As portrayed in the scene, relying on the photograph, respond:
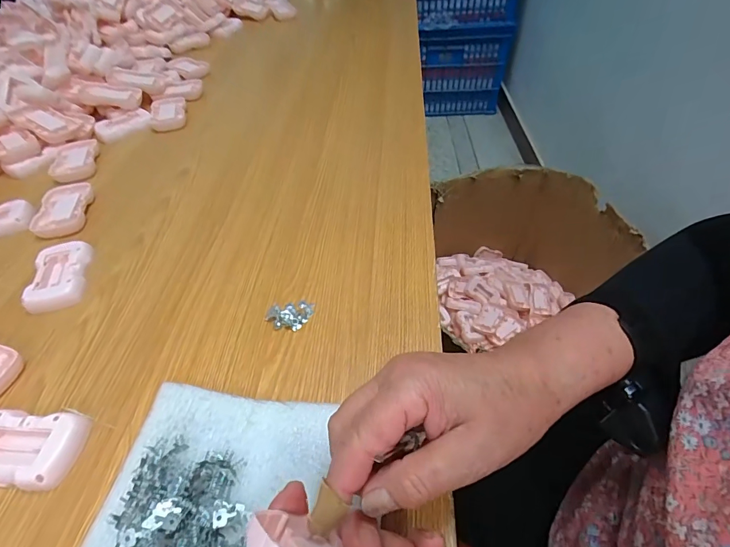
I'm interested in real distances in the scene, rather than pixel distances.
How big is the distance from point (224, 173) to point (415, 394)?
46.3cm

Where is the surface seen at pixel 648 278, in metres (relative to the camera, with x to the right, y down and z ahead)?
(0.230, 0.004, 0.317)

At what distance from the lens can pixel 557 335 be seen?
0.243m

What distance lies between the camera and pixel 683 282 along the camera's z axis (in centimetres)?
30.3

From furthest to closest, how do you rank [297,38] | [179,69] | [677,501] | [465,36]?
[465,36] → [297,38] → [179,69] → [677,501]

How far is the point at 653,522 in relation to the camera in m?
0.241

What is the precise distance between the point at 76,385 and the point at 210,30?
2.897 feet

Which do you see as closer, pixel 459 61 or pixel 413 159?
pixel 413 159

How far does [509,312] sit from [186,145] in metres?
0.803

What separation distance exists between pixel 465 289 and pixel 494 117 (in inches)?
52.20

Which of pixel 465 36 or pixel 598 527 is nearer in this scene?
pixel 598 527

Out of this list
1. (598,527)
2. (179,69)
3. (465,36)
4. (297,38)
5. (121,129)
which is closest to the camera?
(598,527)

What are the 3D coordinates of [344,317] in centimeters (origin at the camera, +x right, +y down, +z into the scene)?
(-2.0, 4.2, 36.9)

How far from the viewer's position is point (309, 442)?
0.286 metres

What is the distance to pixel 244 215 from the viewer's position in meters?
0.481

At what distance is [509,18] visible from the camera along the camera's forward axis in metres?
1.580

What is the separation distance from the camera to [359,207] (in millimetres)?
479

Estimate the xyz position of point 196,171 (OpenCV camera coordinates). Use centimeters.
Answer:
(-23.8, -14.4, 55.1)

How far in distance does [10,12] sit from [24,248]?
0.725m

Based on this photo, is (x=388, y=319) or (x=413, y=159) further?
(x=413, y=159)

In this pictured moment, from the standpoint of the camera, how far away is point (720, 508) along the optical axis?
193 mm

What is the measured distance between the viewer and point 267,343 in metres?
0.354

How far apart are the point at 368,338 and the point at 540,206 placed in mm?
890
